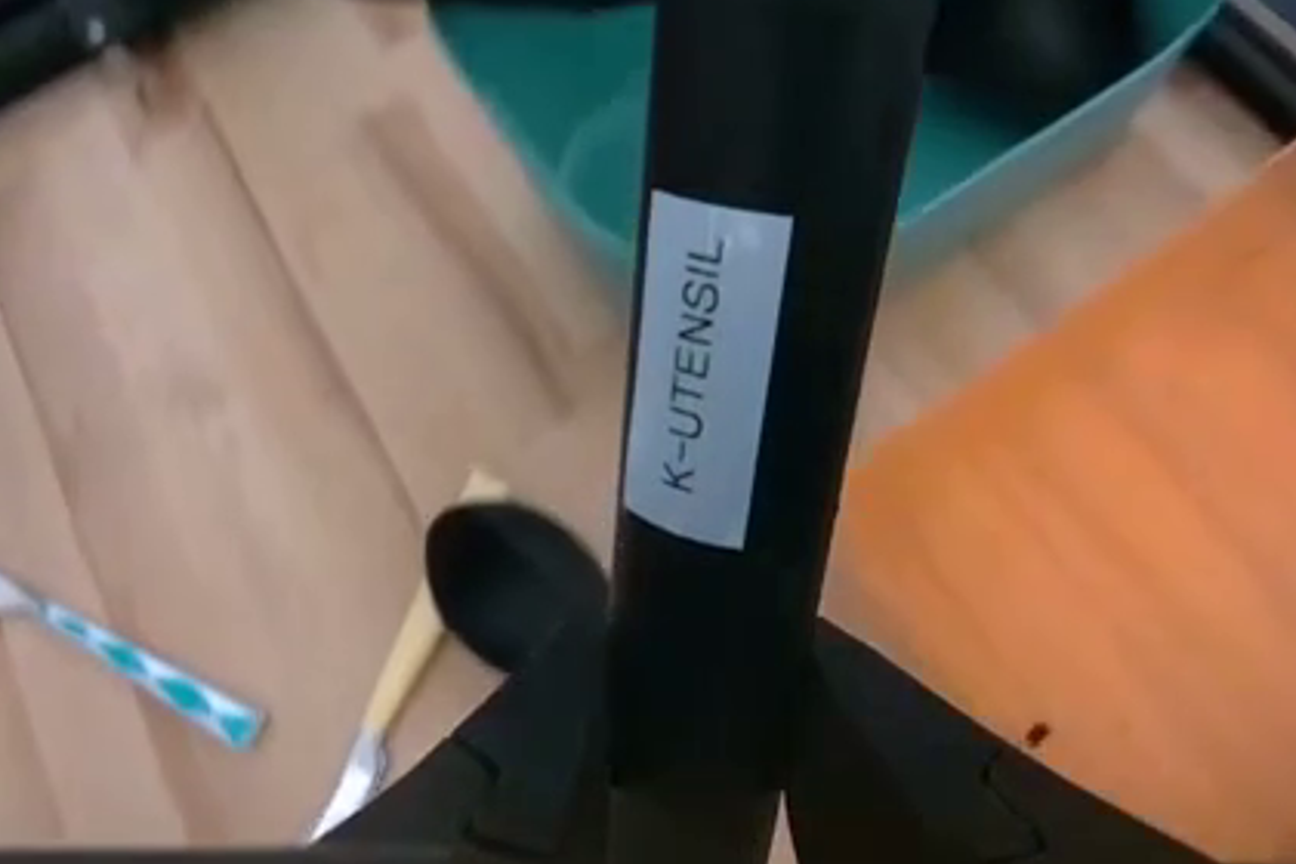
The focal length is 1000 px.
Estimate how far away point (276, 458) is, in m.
0.439
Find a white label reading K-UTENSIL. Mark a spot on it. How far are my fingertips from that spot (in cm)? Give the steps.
Where the fingertips would meet: pixel (713, 657), depth ≈ 10.9 cm
White label reading K-UTENSIL: pixel (720, 248), depth ≈ 7.6 cm
Forward = object depth - fingertip depth = 7.6 - 10.9 = -3.3 cm
Right of the fingertips ≈ -0.3 cm
Down from the fingertips ≈ -3.7 cm
Total distance = sqrt(forward^2 + right^2 + down^2) = sqrt((-3.3)^2 + (-0.3)^2 + (-3.7)^2) = 5.0 cm
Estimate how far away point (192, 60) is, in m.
0.528
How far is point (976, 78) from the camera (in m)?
0.413
